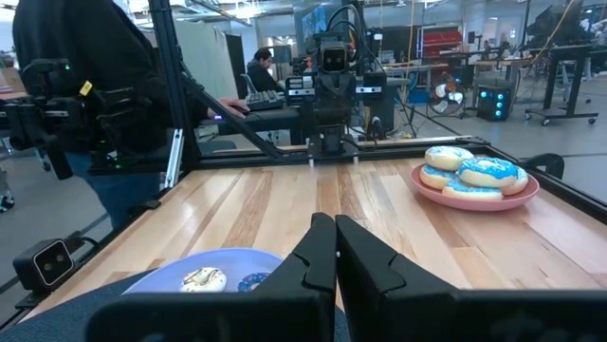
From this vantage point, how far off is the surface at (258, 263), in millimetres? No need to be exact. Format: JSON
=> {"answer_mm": 367}
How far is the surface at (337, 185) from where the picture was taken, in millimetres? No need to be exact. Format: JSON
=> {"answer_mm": 615}
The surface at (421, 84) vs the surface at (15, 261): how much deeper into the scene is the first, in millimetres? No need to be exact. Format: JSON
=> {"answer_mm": 3354}
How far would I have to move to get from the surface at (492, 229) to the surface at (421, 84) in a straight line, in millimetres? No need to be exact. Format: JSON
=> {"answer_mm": 3659}
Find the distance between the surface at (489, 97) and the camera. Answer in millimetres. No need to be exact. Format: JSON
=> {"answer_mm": 3689}
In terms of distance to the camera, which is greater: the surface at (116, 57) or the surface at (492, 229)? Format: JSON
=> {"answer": "surface at (116, 57)"}
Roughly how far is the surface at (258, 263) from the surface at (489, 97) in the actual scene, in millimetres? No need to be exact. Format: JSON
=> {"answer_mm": 4171}
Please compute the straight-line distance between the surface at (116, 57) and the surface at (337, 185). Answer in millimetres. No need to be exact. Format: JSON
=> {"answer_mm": 616}
